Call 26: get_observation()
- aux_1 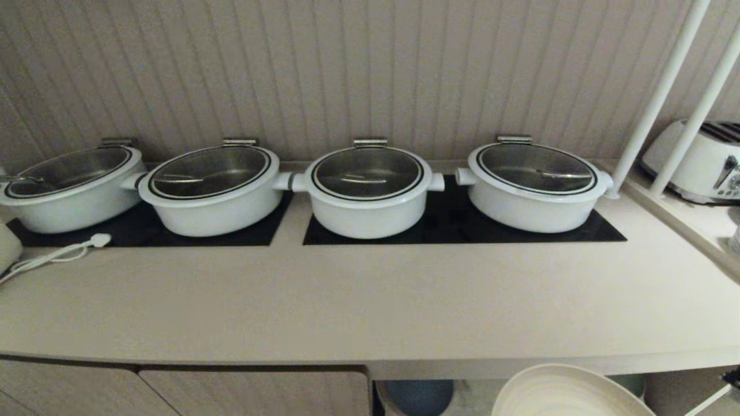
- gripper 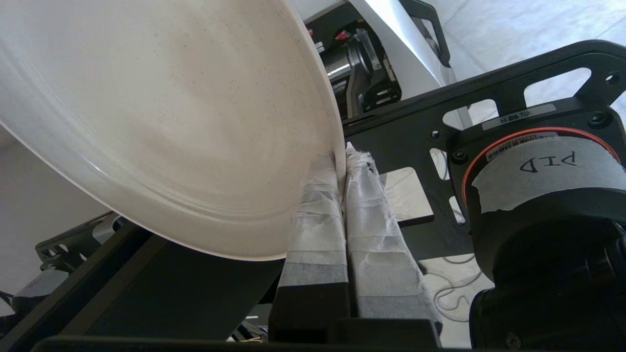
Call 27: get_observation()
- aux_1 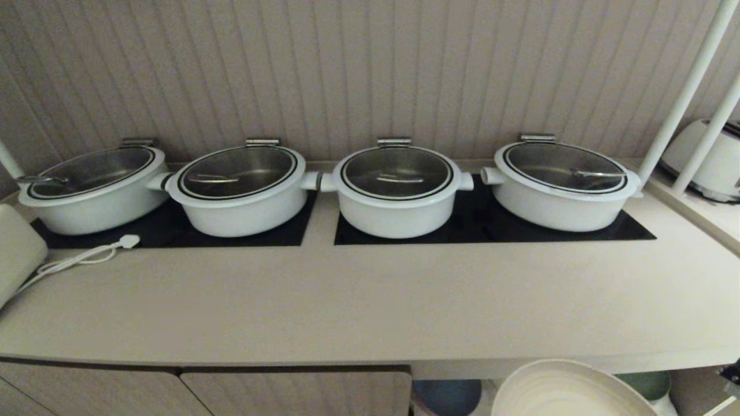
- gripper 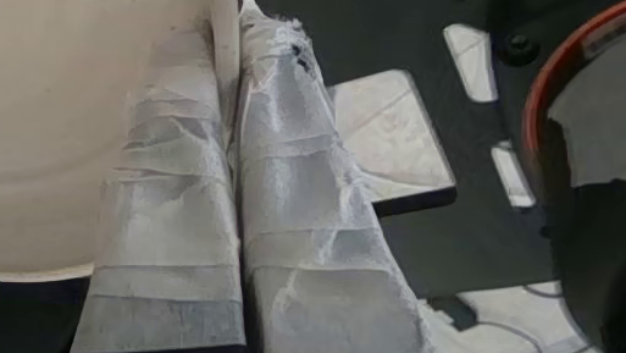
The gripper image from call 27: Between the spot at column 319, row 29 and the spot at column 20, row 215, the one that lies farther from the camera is the spot at column 319, row 29.
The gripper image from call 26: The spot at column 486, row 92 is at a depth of 22 centimetres.
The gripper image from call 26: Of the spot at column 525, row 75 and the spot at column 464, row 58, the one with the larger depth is the spot at column 464, row 58.
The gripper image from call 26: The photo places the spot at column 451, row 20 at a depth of 93 centimetres.
